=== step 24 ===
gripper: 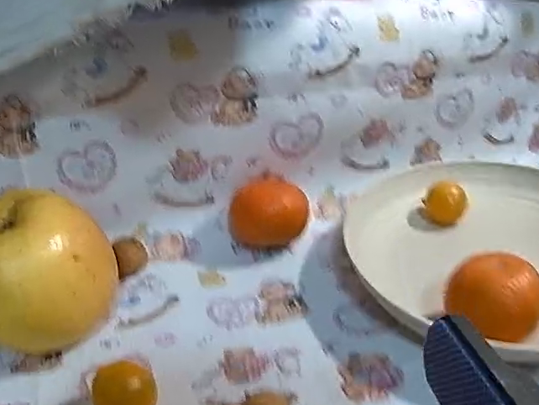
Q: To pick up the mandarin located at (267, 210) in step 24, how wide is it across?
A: 0.047 m
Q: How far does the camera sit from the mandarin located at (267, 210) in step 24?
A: 0.300 m
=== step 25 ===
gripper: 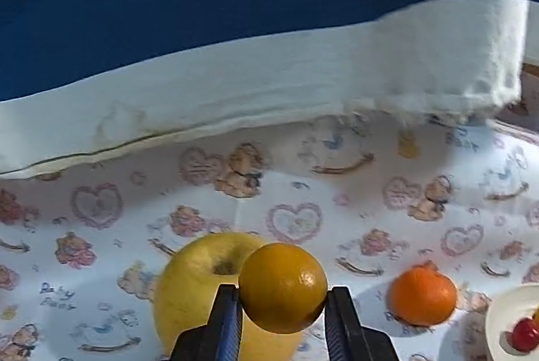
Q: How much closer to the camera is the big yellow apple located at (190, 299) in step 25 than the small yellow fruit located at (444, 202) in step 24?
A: 0.122 m
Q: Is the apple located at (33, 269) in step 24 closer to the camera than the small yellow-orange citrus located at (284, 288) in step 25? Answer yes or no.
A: no
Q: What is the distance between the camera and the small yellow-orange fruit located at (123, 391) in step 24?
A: 0.197 m
